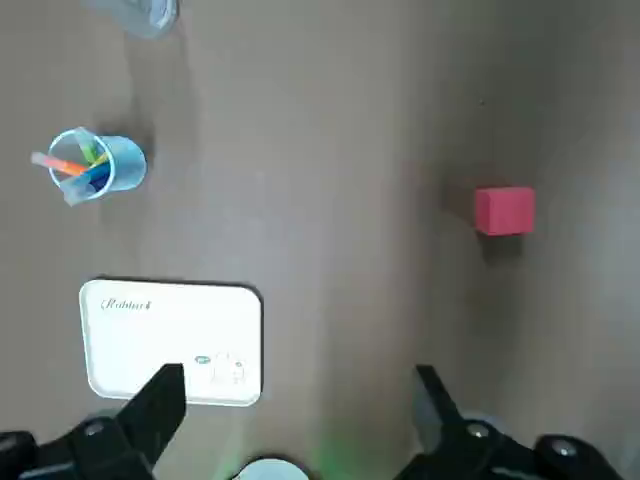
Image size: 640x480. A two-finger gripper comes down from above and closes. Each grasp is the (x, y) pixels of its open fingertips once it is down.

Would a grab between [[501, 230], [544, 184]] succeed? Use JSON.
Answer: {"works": false, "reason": "finger_hits_object"}

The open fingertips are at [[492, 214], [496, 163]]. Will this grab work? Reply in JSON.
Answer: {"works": false, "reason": "finger_hits_object"}

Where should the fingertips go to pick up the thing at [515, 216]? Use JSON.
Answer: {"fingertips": [[505, 237], [507, 181]]}

